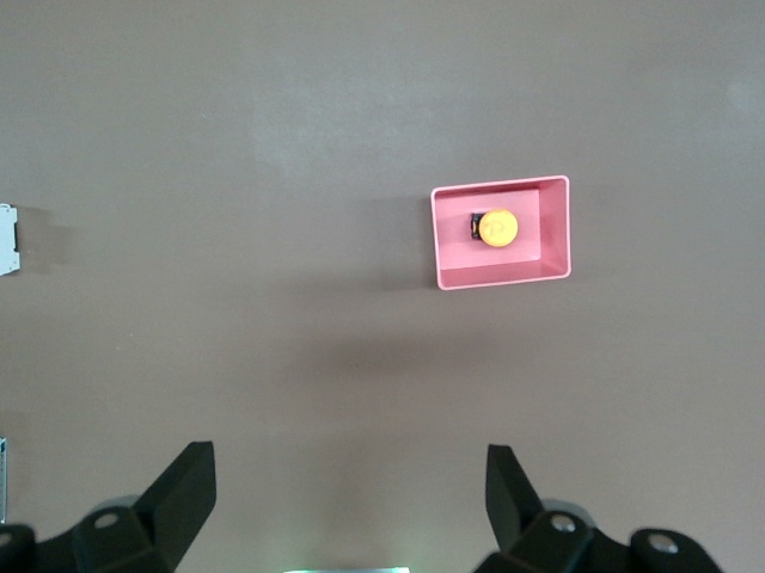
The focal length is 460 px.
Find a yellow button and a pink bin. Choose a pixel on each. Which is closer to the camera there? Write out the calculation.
Yellow button: at (497, 227), depth ≈ 47.1 cm
Pink bin: at (538, 256), depth ≈ 56.0 cm
Comparison: 47.1 < 56.0
Closer to the camera: yellow button
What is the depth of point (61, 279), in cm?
55.7
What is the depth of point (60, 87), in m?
0.511
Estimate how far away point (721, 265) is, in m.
0.568
